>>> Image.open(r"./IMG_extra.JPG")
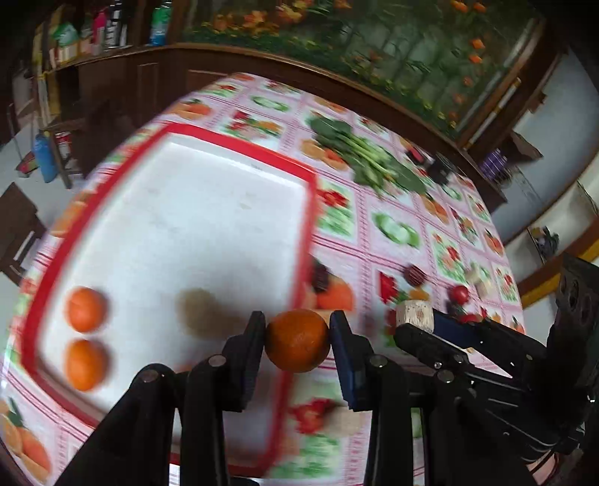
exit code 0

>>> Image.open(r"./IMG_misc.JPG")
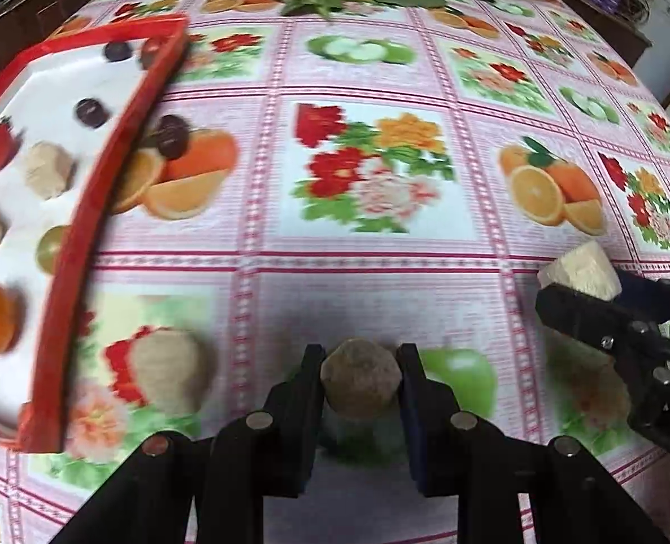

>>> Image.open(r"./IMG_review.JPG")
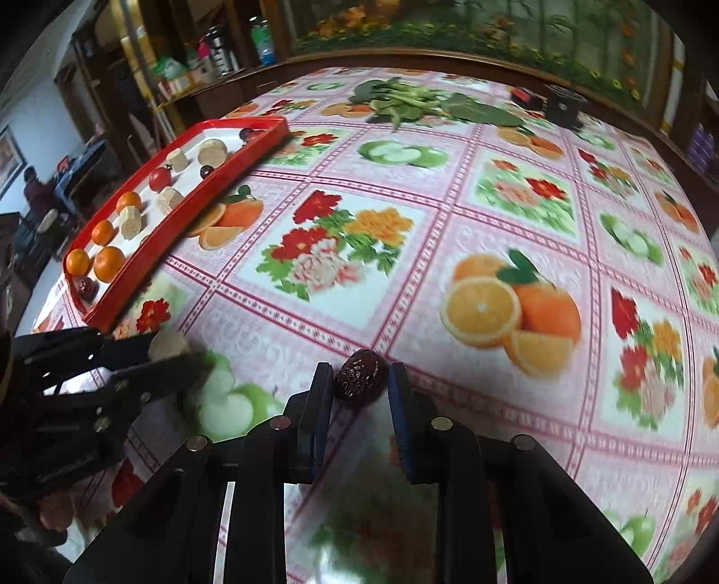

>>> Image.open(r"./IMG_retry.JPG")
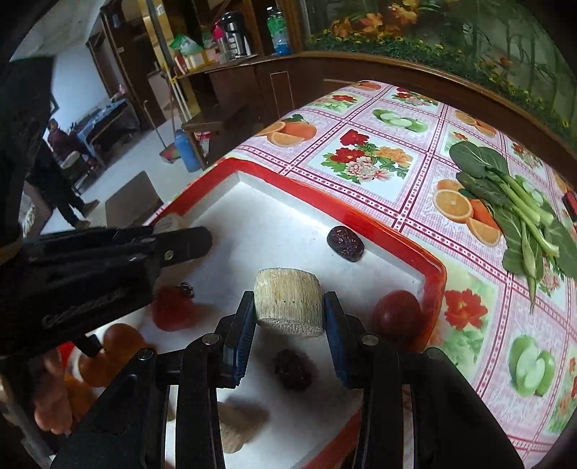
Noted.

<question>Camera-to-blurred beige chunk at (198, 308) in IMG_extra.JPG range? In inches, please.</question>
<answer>Estimated at 6 inches.</answer>
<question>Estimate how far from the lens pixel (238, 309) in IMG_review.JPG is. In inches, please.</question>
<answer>Depth: 6 inches.</answer>
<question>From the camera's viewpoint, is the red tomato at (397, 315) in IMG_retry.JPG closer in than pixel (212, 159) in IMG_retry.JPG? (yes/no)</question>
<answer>Yes.</answer>
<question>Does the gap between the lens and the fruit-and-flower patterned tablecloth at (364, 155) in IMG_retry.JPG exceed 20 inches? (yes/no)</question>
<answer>No.</answer>
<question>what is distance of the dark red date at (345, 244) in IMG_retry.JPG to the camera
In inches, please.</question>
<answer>Close to 6 inches.</answer>
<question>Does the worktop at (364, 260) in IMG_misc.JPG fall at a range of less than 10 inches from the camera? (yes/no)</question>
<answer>Yes.</answer>
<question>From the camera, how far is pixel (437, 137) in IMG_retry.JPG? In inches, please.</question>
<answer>9 inches, roughly.</answer>
